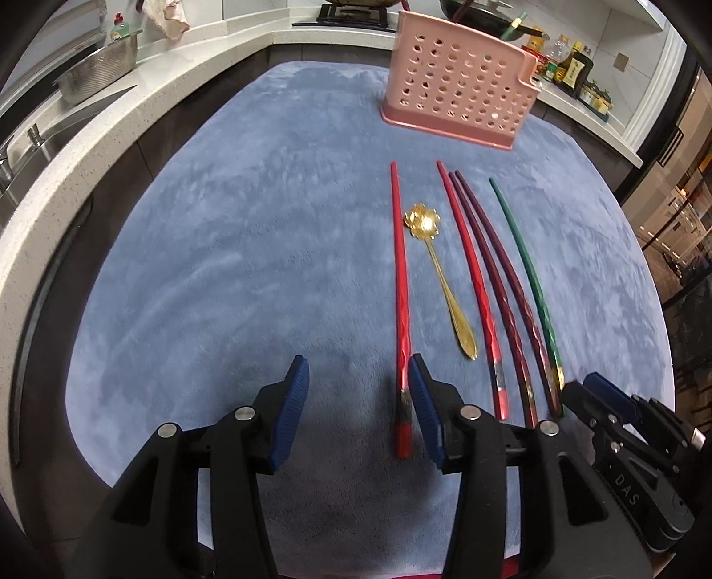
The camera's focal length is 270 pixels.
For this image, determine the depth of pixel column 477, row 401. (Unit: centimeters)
about 14.8 cm
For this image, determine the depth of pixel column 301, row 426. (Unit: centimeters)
about 13.4 cm
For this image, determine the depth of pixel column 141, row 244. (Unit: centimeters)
about 17.5 cm
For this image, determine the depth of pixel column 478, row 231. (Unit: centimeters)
about 20.9 cm
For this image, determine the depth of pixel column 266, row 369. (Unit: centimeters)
about 14.6 cm
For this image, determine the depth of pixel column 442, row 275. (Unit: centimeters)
about 18.8 cm
